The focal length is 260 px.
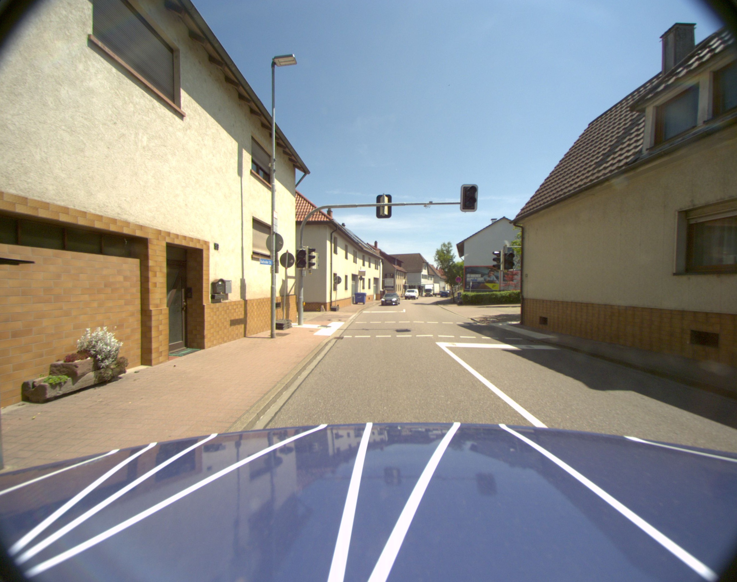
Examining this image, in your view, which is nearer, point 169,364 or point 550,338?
point 169,364

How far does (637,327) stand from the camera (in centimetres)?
653

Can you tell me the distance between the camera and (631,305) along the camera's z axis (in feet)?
21.9

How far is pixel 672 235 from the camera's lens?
5721 millimetres

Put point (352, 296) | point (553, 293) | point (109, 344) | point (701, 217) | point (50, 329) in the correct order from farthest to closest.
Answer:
1. point (352, 296)
2. point (553, 293)
3. point (701, 217)
4. point (109, 344)
5. point (50, 329)

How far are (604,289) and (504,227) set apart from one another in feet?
76.3

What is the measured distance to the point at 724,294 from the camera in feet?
16.1

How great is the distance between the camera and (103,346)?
13.2 ft

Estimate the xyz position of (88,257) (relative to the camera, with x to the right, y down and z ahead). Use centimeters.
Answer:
(-440, -57, 404)

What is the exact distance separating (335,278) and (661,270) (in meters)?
17.4

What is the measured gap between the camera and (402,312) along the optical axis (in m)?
18.3

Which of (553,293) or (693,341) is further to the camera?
(553,293)

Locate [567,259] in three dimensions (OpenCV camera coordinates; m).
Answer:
(6.70, -1.17, 8.77)

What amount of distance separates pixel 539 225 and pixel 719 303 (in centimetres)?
597

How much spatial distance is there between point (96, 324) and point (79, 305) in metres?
0.38

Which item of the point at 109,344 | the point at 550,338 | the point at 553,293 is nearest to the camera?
the point at 109,344

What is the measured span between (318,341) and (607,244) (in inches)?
351

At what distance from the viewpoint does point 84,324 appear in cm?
388

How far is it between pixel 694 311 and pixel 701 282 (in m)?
0.60

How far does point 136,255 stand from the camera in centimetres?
459

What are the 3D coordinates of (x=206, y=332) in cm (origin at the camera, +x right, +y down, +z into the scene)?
(-389, 91, 616)

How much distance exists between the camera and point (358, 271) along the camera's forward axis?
29.5 metres

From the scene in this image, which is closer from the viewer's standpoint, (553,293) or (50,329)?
(50,329)
